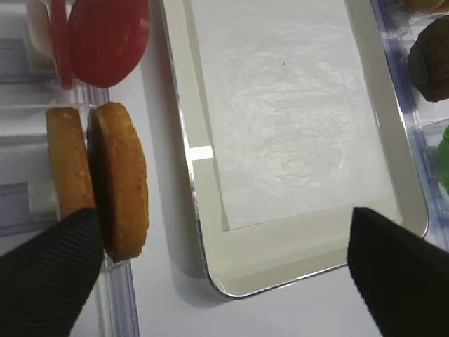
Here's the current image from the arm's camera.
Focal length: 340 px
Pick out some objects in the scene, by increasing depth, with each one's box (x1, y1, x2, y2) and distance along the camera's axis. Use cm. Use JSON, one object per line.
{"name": "brown toy food", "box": [46, 107, 95, 218], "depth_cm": 17.9}
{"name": "brown toy food", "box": [88, 103, 149, 262], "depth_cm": 18.0}
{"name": "red plastic spoon", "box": [68, 0, 150, 88], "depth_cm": 24.1}
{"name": "clear plastic container", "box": [0, 0, 140, 337], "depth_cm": 26.8}
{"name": "cream metal tray", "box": [163, 0, 428, 299], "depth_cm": 30.3}
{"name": "white paper sheet", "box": [192, 0, 392, 229], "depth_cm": 34.9}
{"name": "brown toy food", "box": [409, 15, 449, 102], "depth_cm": 39.8}
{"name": "clear plastic container", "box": [372, 0, 449, 251], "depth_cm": 42.9}

